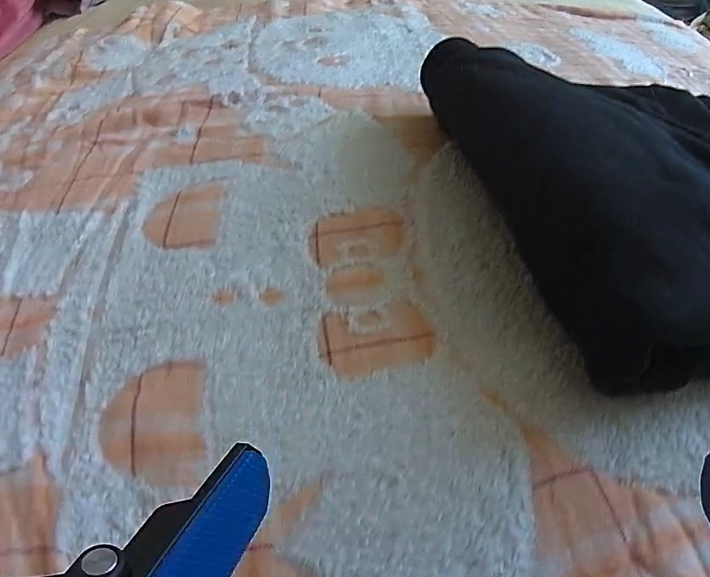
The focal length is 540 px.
[request] camera to the black garment at (648, 229) distance pls
I need it in millimetres. Number only.
[reply] 177
[request] Distance from camera to the point at (648, 32) minus distance to the point at (492, 55): what is it? I need it in millimetres. Number only.
[reply] 300
[request] How distant is the point at (620, 472) from the orange-and-white blanket at (151, 308)? I need it in millimetres. Number only.
[reply] 205
[request] Tell me if the orange-and-white blanket at (151, 308) is beyond 100 millimeters from the camera. Write 1 for yes and 0 for no.
[reply] 1
[request] what is distance of the point at (330, 258) to the camera
I need it in millimetres. Number only.
[reply] 253
[request] how far the point at (591, 570) from the black garment at (648, 229)
I need it in millimetres. Number only.
[reply] 125
[request] Depth to the point at (591, 570), please. I need it in millimetres. Number only.
[reply] 145
